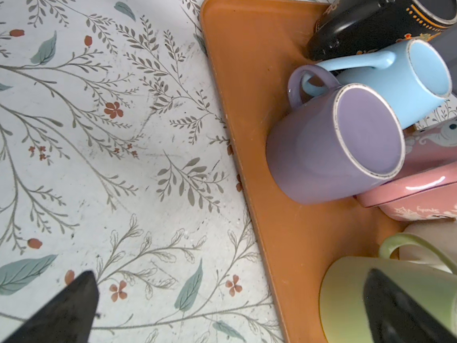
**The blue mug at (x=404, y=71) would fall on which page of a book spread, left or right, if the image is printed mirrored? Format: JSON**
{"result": "left"}

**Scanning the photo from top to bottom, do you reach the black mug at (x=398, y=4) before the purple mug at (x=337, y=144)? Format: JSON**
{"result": "yes"}

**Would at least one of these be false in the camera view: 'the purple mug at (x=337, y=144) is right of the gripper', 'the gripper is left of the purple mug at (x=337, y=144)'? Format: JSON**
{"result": "no"}

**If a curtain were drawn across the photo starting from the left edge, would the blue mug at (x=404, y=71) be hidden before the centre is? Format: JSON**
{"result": "no"}

